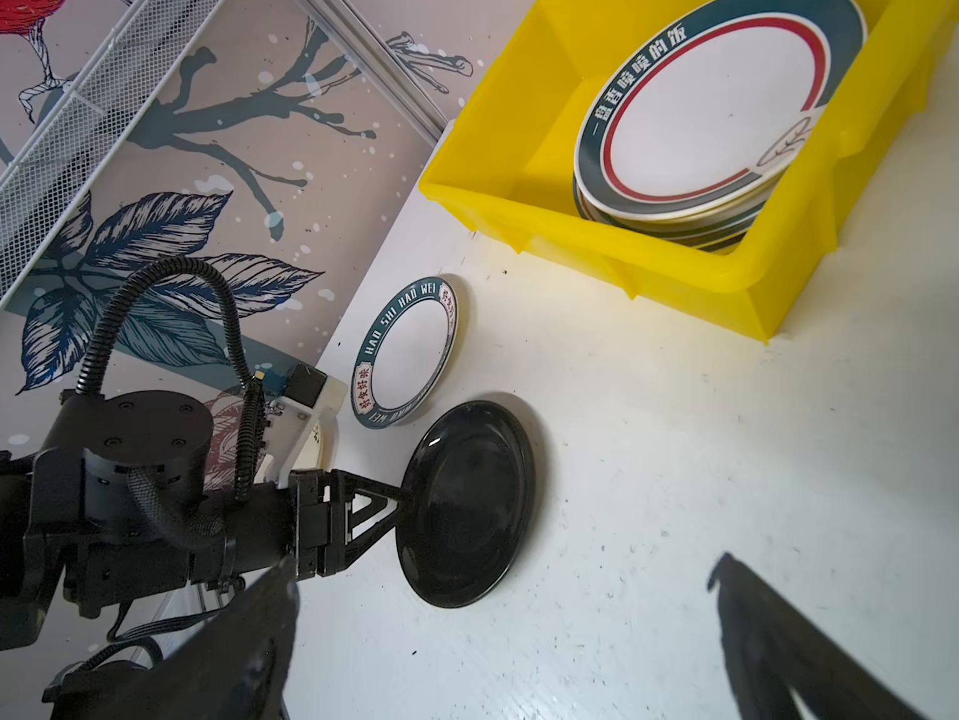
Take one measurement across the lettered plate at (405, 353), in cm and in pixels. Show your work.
Actual size ≈ 18.4 cm
Edges: (363, 425), (445, 281)
Size in the image = √((445 − 363)² + (425 − 281)²) = 166 px
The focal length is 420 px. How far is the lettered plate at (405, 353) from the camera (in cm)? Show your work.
Depth = focal length × actual size ÷ size in the image = 420 × 18.4 ÷ 166 = 46.6 cm
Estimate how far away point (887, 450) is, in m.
0.207
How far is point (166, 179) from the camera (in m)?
0.557
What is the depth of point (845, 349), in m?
0.235
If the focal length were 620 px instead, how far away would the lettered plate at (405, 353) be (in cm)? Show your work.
Depth = focal length × actual size ÷ size in the image = 620 × 18.4 ÷ 166 = 68.7 cm
